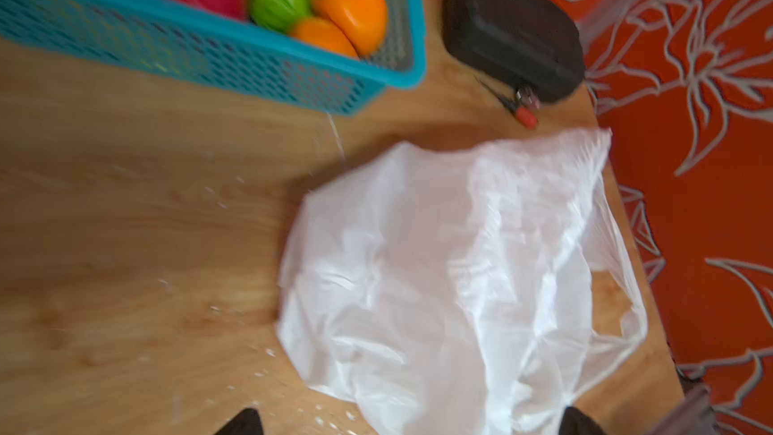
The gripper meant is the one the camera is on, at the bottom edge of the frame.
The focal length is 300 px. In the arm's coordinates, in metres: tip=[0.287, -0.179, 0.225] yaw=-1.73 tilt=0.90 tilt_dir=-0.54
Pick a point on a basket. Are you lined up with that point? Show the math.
Basket: at (143, 31)
Spot straight below the gripper: (309, 389)
Error right in the image ≈ -0.150 m
Error up in the image ≈ 0.229 m
Image right, in the arm's axes = (cos(yaw), sin(yaw)) = (cos(-1.73), sin(-1.73)) = (-0.159, -0.987)
Image up, in the arm's axes = (-sin(yaw), cos(yaw)) = (0.987, -0.159)
Move = error right × image right + error up × image up = -0.150 × (-0.159, -0.987) + 0.229 × (0.987, -0.159) = (0.250, 0.112) m
Goal = tip + move = (0.287, -0.179) + (0.250, 0.112) = (0.537, -0.067) m
Distance to move = √(0.250² + 0.112²) = 0.274 m
Lined up (within 0.02 m)? 0.274 ≥ 0.02, so no
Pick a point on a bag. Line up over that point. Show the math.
Bag: at (500, 364)
Spot straight below the gripper: (309, 389)
Error right in the image ≈ 0.128 m
Error up in the image ≈ 0.018 m
Image right, in the arm's axes = (cos(yaw), sin(yaw)) = (cos(-1.73), sin(-1.73)) = (-0.159, -0.987)
Image up, in the arm's axes = (-sin(yaw), cos(yaw)) = (0.987, -0.159)
Move = error right × image right + error up × image up = 0.128 × (-0.159, -0.987) + 0.018 × (0.987, -0.159) = (-0.003, -0.129) m
Goal = tip + move = (0.287, -0.179) + (-0.003, -0.129) = (0.284, -0.308) m
Distance to move = √((-0.003)² + (-0.129)²) = 0.129 m
Lined up already (within 0.02 m)? 0.129 ≥ 0.02, so no
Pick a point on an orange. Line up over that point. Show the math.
Orange: at (316, 31)
Spot straight below the gripper: (309, 389)
Error right in the image ≈ -0.035 m (measured parallel to the ground, though from here the point appears right of the landing spot)
Error up in the image ≈ 0.290 m
Image right, in the arm's axes = (cos(yaw), sin(yaw)) = (cos(-1.73), sin(-1.73)) = (-0.159, -0.987)
Image up, in the arm's axes = (-sin(yaw), cos(yaw)) = (0.987, -0.159)
Move = error right × image right + error up × image up = -0.035 × (-0.159, -0.987) + 0.290 × (0.987, -0.159) = (0.292, -0.012) m
Goal = tip + move = (0.287, -0.179) + (0.292, -0.012) = (0.579, -0.191) m
Distance to move = √(0.292² + (-0.012)²) = 0.292 m
Lined up already (within 0.02 m)? 0.292 ≥ 0.02, so no
